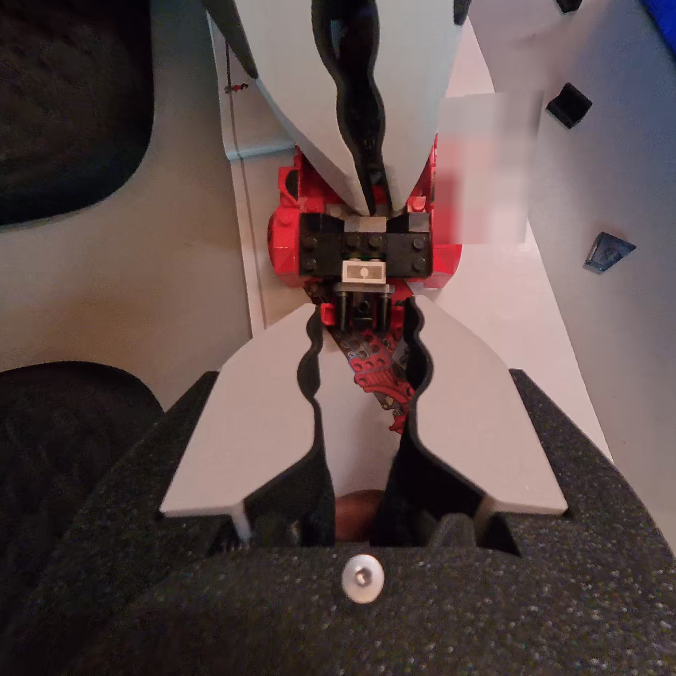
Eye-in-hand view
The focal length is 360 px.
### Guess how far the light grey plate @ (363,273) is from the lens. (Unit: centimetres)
13.2 centimetres

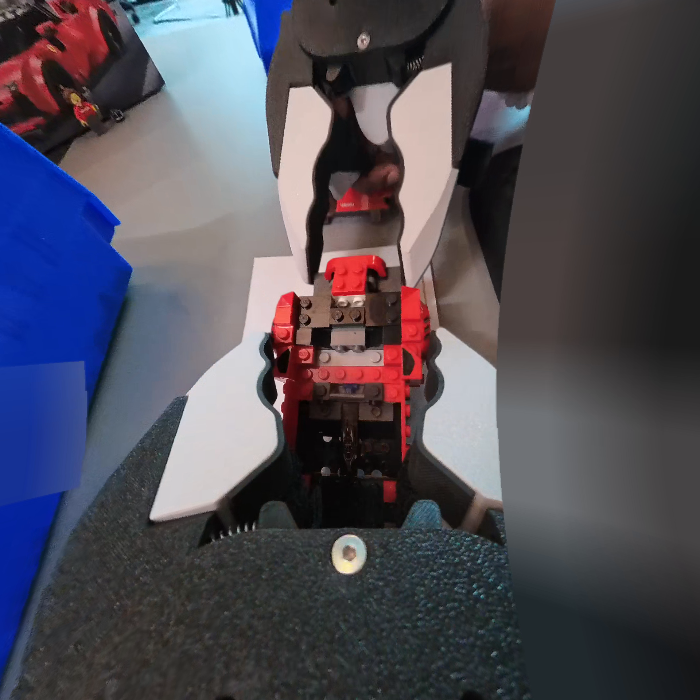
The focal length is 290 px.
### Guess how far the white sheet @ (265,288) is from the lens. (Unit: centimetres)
21.4 centimetres

